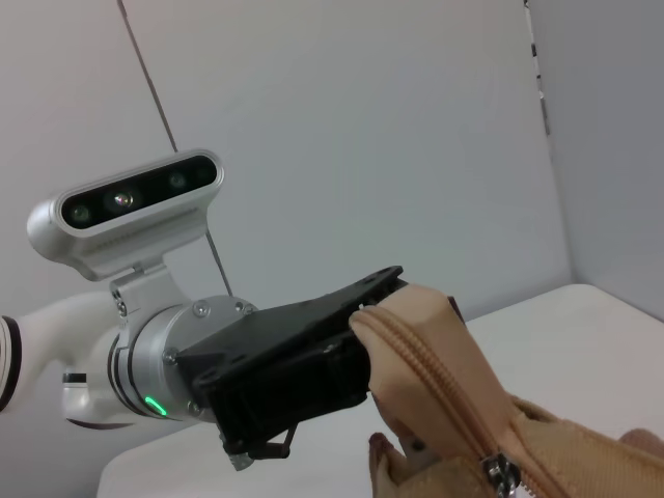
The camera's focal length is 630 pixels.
[request] depth of point (26, 306)
[reply] About 658 mm
[request] What depth would a depth sensor at the camera report for point (465, 103)?
[reply] About 698 mm
[request] Give me the range from the camera to point (158, 448).
[reply] About 697 mm
[request] What depth would a depth sensor at the camera report for point (578, 133)?
[reply] About 665 mm
[request] At what distance from the camera does point (82, 122) appear?
[reply] About 617 mm
